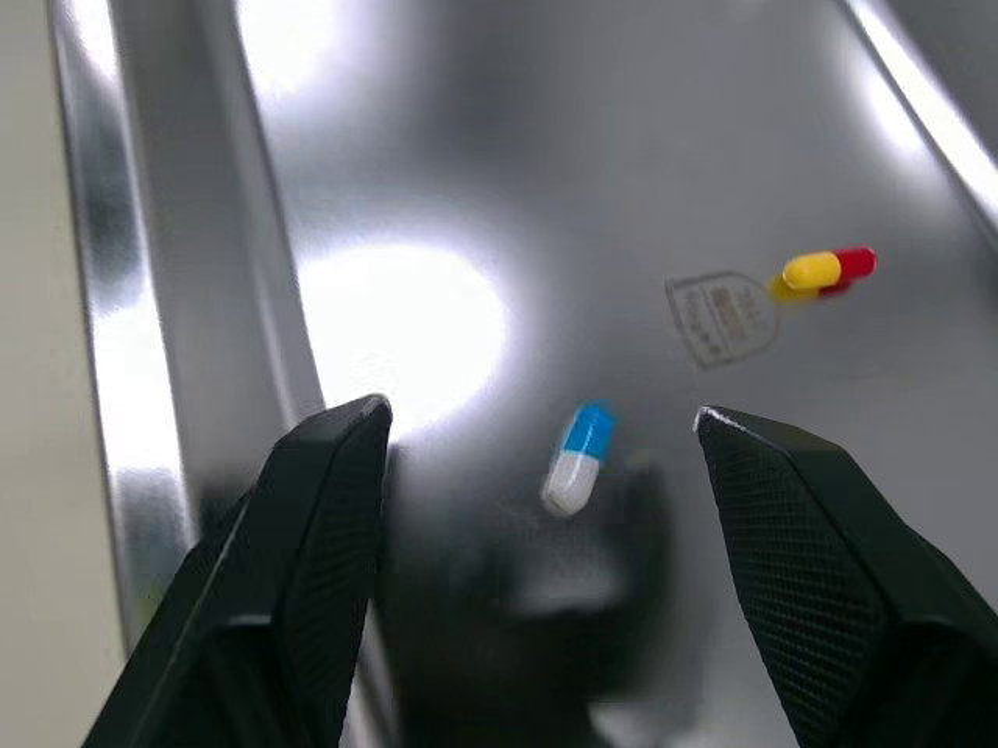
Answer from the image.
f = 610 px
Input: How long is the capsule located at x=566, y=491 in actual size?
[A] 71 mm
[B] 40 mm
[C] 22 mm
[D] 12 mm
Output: C
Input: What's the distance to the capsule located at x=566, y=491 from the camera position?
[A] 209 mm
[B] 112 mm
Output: B
